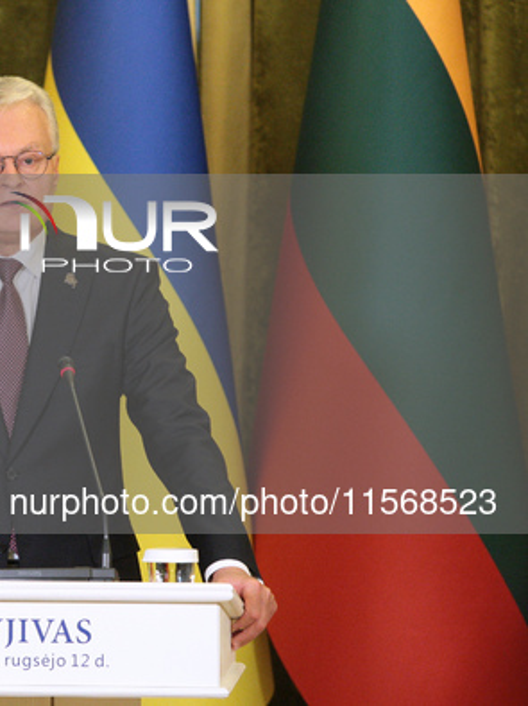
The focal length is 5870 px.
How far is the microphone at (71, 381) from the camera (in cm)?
854.6
